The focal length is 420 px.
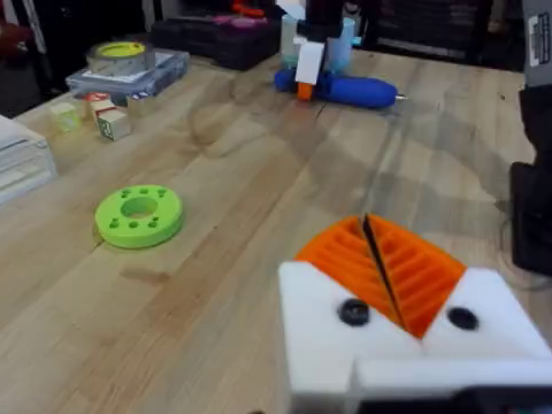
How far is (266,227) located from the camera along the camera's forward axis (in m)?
0.443

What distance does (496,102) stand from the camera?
2.351 ft

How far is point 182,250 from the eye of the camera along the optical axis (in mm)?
412

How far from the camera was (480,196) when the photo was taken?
0.501m

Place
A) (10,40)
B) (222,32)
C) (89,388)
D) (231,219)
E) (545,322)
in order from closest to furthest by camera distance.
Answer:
1. (89,388)
2. (545,322)
3. (231,219)
4. (222,32)
5. (10,40)

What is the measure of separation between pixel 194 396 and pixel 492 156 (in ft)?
1.606

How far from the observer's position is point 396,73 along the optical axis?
824mm

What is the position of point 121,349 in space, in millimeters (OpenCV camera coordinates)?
(-121, 111, 322)

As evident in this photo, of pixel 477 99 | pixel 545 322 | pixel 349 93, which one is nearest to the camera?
pixel 545 322

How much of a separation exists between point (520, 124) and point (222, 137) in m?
0.455

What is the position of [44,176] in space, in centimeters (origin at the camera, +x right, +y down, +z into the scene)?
(-27.7, -3.6, 49.3)

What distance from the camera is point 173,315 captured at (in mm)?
349

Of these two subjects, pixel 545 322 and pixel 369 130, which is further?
pixel 369 130

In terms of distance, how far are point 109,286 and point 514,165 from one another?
496 mm

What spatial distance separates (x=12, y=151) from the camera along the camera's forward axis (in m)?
0.475

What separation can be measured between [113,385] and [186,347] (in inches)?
2.28

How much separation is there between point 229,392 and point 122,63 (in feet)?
1.852

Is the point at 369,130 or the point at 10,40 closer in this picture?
the point at 369,130

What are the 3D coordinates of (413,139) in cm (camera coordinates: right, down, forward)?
(19.6, -9.6, 60.6)

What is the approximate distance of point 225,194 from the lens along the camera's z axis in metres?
0.489

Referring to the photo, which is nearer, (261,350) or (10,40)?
(261,350)

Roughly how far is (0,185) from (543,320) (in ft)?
1.850

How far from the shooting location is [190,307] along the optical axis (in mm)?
356
